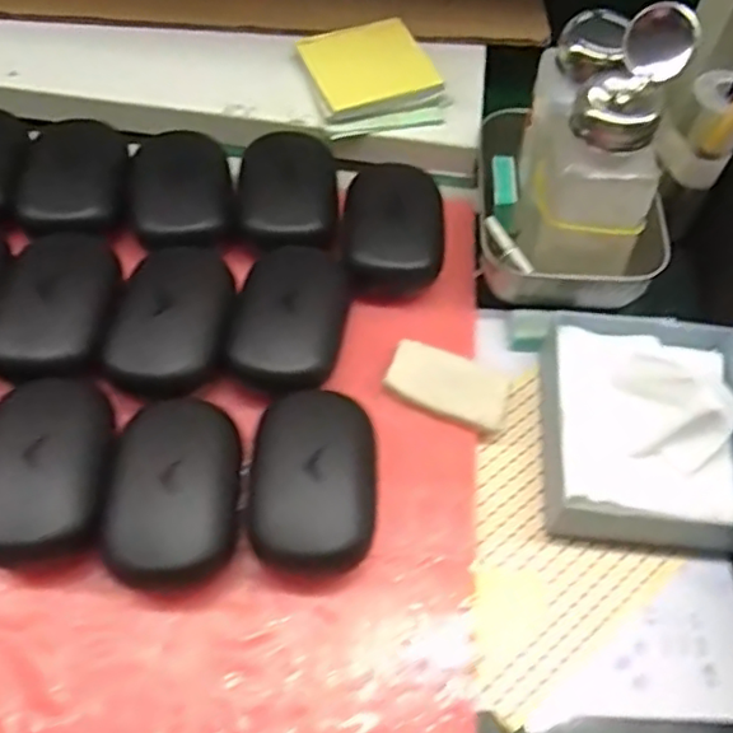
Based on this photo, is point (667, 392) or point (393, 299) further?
point (393, 299)

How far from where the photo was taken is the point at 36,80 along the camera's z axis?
0.463 metres

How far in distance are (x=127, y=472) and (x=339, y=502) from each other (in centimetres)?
9.4

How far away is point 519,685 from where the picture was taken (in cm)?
32.7

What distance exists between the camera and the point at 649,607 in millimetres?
345

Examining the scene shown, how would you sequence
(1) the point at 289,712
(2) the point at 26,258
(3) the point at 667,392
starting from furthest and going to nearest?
(2) the point at 26,258 → (3) the point at 667,392 → (1) the point at 289,712

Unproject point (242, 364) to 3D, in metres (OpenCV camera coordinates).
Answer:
(-0.061, -0.001, 0.362)

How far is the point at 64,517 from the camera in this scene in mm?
327

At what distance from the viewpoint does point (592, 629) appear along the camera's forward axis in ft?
1.115

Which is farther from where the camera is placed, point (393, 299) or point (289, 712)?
point (393, 299)

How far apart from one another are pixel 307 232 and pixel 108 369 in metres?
0.128

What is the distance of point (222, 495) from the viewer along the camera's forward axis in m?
0.335

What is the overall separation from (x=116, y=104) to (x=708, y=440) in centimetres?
39.6

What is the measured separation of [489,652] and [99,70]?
0.414 meters

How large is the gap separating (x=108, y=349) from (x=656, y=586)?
292mm

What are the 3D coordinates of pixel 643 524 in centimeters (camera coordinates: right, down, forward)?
(13.1, 7.5, 34.1)

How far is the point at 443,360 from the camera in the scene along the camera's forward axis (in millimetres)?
394

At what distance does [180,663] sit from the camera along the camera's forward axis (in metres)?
0.319

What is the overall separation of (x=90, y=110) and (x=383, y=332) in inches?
9.43

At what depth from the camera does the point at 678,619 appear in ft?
1.122

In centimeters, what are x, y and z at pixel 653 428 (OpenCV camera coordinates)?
(14.0, 3.0, 34.8)

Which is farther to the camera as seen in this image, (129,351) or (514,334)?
(514,334)

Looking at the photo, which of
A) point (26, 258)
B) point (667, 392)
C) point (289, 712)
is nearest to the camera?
point (289, 712)
